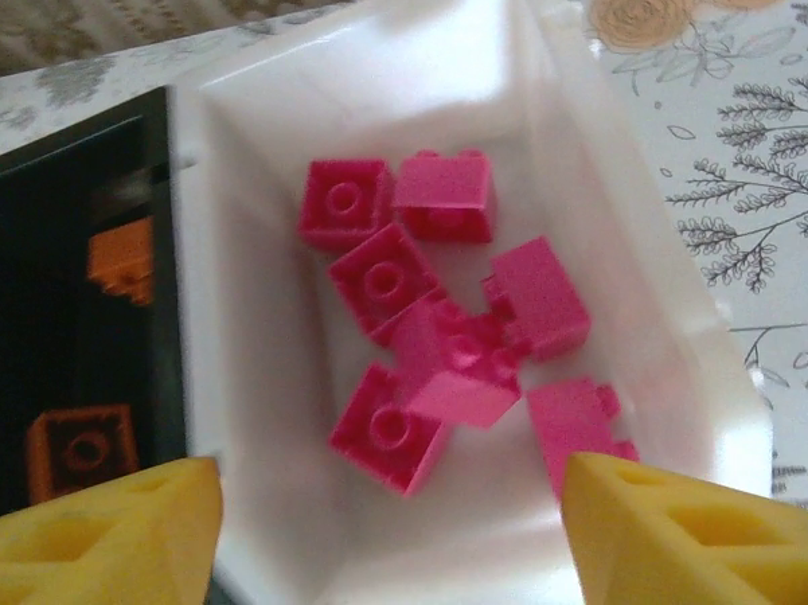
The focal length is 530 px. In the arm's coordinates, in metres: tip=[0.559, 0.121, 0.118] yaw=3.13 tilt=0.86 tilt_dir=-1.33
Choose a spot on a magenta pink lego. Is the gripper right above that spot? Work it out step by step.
Magenta pink lego: at (395, 444)
Going straight down, the gripper lands at: (470, 486)
Offset right in the picture ≈ -0.019 m
Offset up in the picture ≈ 0.013 m
Picture right, in the arm's axes = (cos(yaw), sin(yaw)) = (cos(3.13), sin(3.13)) = (-1.000, 0.012)
Picture up, in the arm's axes = (-sin(yaw), cos(yaw)) = (-0.012, -1.000)
Move = offset right × picture right + offset up × picture up = -0.019 × (-1.000, 0.012) + 0.013 × (-0.012, -1.000) = (0.019, -0.013) m
Goal = tip + move = (0.559, 0.121) + (0.019, -0.013) = (0.578, 0.108) m
Distance to move = √(0.019² + (-0.013)²) = 0.023 m
Lined up (within 0.02 m)? 0.023 ≥ 0.02, so no
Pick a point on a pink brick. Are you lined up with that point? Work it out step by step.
Pink brick: at (445, 202)
Going straight down, the gripper lands at: (470, 486)
Offset right in the picture ≈ 0.004 m
Offset up in the picture ≈ 0.090 m
Picture right, in the arm's axes = (cos(yaw), sin(yaw)) = (cos(3.13), sin(3.13)) = (-1.000, 0.012)
Picture up, in the arm's axes = (-sin(yaw), cos(yaw)) = (-0.012, -1.000)
Move = offset right × picture right + offset up × picture up = 0.004 × (-1.000, 0.012) + 0.090 × (-0.012, -1.000) = (-0.005, -0.090) m
Goal = tip + move = (0.559, 0.121) + (-0.005, -0.090) = (0.554, 0.031) m
Distance to move = √((-0.005)² + (-0.090)²) = 0.090 m
Lined up (within 0.02 m)? 0.090 ≥ 0.02, so no
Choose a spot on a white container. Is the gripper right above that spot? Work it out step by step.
White container: at (467, 57)
Going straight down, the gripper lands at: (470, 486)
Offset right in the picture ≈ 0.017 m
Offset up in the picture ≈ 0.133 m
Picture right, in the arm's axes = (cos(yaw), sin(yaw)) = (cos(3.13), sin(3.13)) = (-1.000, 0.012)
Picture up, in the arm's axes = (-sin(yaw), cos(yaw)) = (-0.012, -1.000)
Move = offset right × picture right + offset up × picture up = 0.017 × (-1.000, 0.012) + 0.133 × (-0.012, -1.000) = (-0.019, -0.133) m
Goal = tip + move = (0.559, 0.121) + (-0.019, -0.133) = (0.540, -0.012) m
Distance to move = √((-0.019)² + (-0.133)²) = 0.134 m
Lined up (within 0.02 m)? 0.134 ≥ 0.02, so no
